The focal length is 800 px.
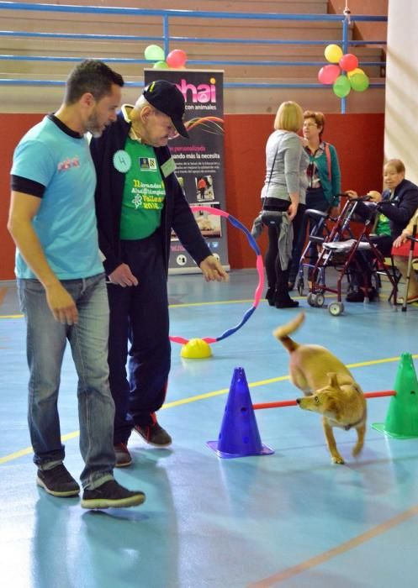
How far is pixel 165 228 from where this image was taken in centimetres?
369

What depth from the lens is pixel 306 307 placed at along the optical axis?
315 inches

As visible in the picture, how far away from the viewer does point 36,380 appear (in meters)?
3.14

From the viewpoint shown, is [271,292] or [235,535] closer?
[235,535]

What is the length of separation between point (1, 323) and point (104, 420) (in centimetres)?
435

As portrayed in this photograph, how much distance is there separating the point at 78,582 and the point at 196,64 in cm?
1007

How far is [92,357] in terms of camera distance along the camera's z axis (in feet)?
10.4

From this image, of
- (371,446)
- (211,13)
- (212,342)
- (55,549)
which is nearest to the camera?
(55,549)

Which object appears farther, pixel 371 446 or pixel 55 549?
pixel 371 446

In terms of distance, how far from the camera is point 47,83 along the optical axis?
10.6m

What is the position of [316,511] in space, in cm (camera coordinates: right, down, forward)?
(43, 87, 318)

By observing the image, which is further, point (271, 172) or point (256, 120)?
point (256, 120)

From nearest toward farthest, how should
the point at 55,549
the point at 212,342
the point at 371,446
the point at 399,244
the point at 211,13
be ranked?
the point at 55,549 → the point at 371,446 → the point at 212,342 → the point at 399,244 → the point at 211,13

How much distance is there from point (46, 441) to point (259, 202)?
27.1 feet

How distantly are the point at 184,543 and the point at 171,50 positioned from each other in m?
10.2

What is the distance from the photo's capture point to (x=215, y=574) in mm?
2660

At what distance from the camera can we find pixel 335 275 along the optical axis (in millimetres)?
10445

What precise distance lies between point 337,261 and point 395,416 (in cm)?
439

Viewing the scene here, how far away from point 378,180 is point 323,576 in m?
9.63

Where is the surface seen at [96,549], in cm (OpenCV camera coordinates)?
(-40, 92, 284)

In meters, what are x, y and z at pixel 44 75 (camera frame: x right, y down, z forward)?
(-2.33, -3.10, 11.24)

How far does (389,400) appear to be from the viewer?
466cm

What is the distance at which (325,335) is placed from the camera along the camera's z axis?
6.61 m
